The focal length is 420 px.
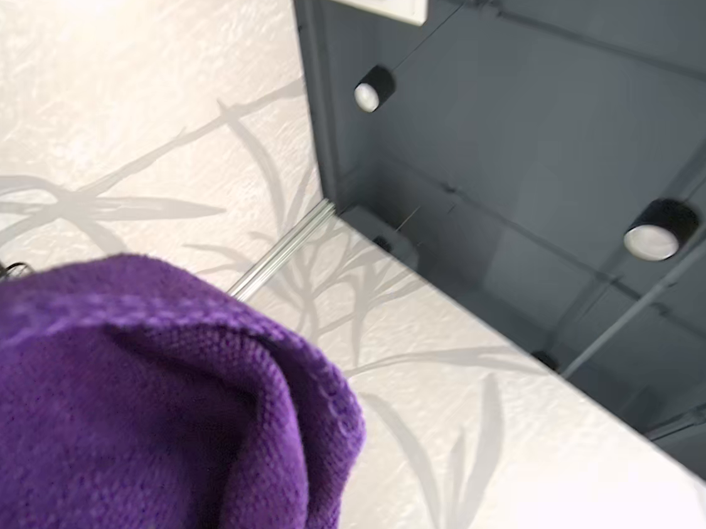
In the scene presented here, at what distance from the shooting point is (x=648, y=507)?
732 millimetres

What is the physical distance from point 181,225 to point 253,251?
0.728 ft

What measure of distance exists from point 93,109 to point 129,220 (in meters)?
0.171

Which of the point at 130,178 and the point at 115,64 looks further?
the point at 130,178

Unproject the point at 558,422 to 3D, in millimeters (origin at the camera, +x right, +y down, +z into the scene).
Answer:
(329, 252, 792)

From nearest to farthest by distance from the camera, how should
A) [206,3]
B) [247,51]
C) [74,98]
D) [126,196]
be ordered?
[74,98] → [206,3] → [126,196] → [247,51]

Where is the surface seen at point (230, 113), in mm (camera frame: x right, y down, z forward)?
(-197, -225, 658)

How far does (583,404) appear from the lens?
0.807 m

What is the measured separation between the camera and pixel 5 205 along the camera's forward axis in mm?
441

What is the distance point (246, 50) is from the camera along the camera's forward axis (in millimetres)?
622

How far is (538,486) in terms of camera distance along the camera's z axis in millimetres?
745

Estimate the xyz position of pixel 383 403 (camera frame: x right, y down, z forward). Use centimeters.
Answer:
(5.0, 24.6, 80.9)

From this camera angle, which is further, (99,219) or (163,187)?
(163,187)

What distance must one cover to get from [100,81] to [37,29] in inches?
3.31

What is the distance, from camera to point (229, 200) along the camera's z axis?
2.489 ft

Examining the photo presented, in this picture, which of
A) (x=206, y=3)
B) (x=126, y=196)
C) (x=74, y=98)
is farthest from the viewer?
(x=126, y=196)

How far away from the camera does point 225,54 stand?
23.54 inches

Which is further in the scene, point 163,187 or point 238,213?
point 238,213

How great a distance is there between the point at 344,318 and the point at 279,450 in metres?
0.829

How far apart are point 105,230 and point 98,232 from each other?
0.035 feet

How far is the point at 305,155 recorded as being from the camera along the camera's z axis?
867 millimetres

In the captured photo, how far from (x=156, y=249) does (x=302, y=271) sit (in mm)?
354

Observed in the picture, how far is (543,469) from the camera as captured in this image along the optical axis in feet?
2.483
